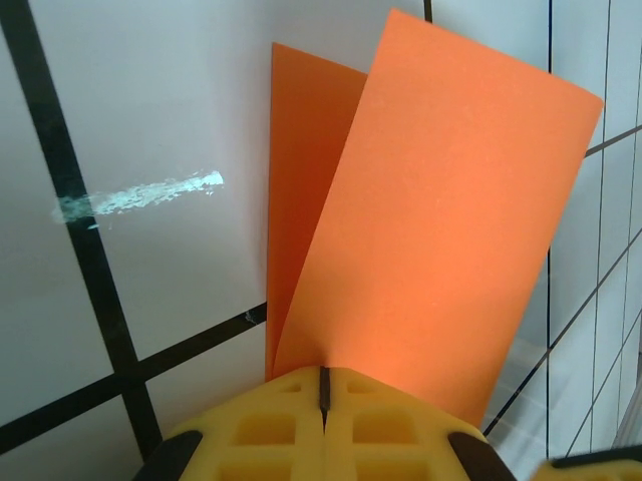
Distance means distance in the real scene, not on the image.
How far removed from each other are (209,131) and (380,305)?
2.04 inches

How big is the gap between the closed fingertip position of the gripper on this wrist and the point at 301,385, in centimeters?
1.4

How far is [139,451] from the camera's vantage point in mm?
69

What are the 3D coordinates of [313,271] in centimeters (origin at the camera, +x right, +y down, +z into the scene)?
(-0.1, 0.6, 8.6)

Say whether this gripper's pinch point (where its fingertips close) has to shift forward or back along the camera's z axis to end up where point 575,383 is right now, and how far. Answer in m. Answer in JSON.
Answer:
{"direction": "forward", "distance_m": 0.174}

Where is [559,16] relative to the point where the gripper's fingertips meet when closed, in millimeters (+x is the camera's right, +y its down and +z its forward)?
(109, -139, 87)

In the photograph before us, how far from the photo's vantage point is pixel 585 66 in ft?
0.705

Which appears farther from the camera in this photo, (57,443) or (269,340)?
(269,340)

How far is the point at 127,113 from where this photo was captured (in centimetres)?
6.2

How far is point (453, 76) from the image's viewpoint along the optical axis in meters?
0.076

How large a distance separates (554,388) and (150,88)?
265 millimetres

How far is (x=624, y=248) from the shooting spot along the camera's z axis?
0.335 meters

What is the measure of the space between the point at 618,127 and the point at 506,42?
0.630 ft

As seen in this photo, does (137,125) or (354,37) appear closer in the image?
(137,125)

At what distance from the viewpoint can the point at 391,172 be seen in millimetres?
80

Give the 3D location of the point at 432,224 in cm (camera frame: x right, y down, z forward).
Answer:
(2.5, -0.4, 8.6)

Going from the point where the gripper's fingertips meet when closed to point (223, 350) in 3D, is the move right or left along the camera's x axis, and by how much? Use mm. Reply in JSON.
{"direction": "left", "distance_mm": 20}

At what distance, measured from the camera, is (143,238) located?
0.066m

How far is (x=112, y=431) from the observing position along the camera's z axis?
0.066 metres

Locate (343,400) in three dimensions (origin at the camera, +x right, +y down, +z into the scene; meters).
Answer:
(0.005, 0.030, 0.074)

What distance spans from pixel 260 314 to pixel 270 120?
0.040 meters

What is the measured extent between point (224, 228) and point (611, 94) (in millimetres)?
292

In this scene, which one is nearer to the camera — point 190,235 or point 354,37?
point 190,235

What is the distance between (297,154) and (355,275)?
0.029 meters

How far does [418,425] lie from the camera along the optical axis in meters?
0.066
